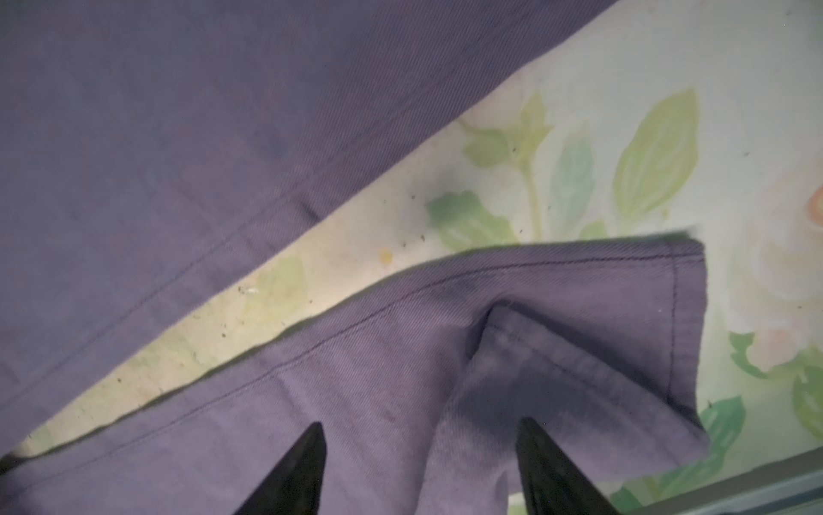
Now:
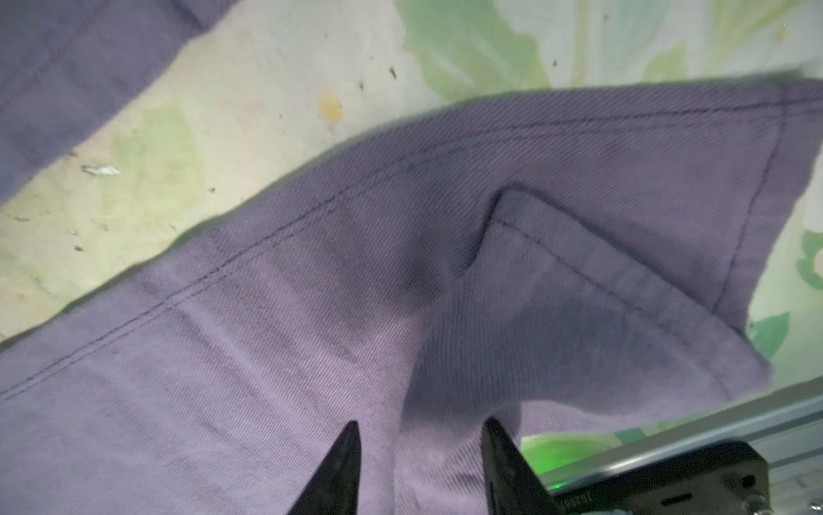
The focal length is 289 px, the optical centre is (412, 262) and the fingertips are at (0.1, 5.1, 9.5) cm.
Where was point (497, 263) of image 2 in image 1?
[493, 353]
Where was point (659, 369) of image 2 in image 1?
[613, 432]
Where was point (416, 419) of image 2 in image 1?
[437, 470]
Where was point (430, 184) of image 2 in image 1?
[446, 302]
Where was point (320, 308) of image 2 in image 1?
[372, 380]
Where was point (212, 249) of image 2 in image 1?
[306, 338]
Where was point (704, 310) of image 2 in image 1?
[642, 389]
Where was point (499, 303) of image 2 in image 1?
[496, 380]
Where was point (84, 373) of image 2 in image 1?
[207, 420]
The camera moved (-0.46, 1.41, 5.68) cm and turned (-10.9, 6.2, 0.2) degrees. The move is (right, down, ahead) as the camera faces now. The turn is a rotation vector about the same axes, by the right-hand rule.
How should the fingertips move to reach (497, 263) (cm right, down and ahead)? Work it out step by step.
Match in image 1: (493, 353)
Lens distortion: small
Corrected for the turn = (493, 353) rotated by (10.9, -6.2, -0.2) degrees = (458, 294)
Shift in x = 458 - 497 = -39 px
Pixels from centre = 458 - 412 = 46 px
Depth = (focal length * move right - pixels from centre * move ahead) / shift = (289 * (-0.46) - 46 * 5.68) / (-39) = (-132.94 - 261.28) / (-39) = -394.22 / (-39) = 10.1 cm
Right of the camera = (x - centre x) * depth / focal length = (497 - 412) * 10.1 / 289 = 3.0 cm
Down from the camera = (y - centre y) * depth / focal length = (263 - 262) * 10.1 / 289 = 0.0 cm
Offset = (right, down, depth) - fingertips = (3.0, 0.0, 10.1) - (0.1, 5.1, 9.5) = (2.9, -5.1, 0.6) cm
Would closing now pinch that exact spot? no
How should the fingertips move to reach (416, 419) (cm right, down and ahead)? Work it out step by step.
Match in image 1: (437, 470)
Lens distortion: small, but non-square pixels can throw off triangulation
Depth ≈ 11.4 cm
Right of the camera ≈ 0.2 cm
Down from the camera ≈ 5.8 cm
Offset = (right, down, depth) - fingertips = (0.2, 5.8, 11.4) - (0.1, 5.1, 9.5) = (0.1, 0.7, 1.9) cm
Would closing now pinch that exact spot? maybe
